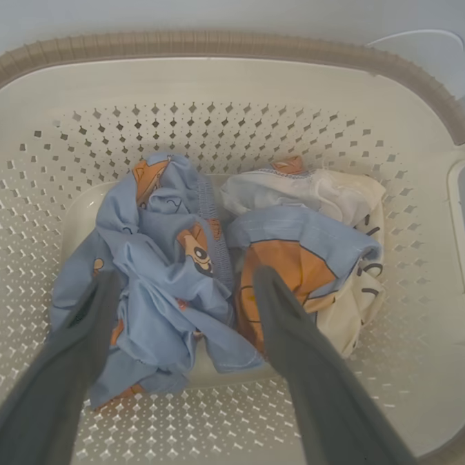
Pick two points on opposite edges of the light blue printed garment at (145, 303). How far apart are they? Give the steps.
Physical size ~ 14.6 cm
Edge pixels: (111, 188), (171, 390)
Apparent size = sqrt((171 - 111)**2 + (390 - 188)**2) = 211 px
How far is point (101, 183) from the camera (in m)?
0.28
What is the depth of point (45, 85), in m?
0.17
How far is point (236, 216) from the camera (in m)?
0.26
